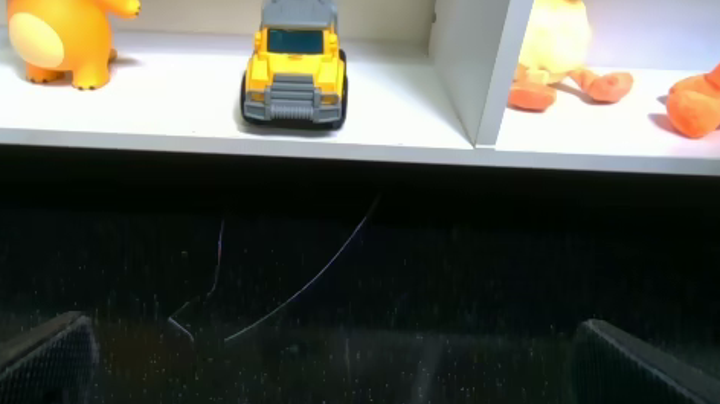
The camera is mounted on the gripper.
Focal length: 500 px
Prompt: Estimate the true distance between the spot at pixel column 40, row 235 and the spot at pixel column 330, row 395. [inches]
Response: That's roughly 10in.

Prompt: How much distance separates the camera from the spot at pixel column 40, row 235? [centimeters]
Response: I'd say 33cm.

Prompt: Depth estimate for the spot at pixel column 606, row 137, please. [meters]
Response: About 0.33m.

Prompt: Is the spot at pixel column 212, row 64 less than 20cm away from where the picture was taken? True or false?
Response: False

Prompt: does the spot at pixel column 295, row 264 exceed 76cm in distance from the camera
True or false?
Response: False

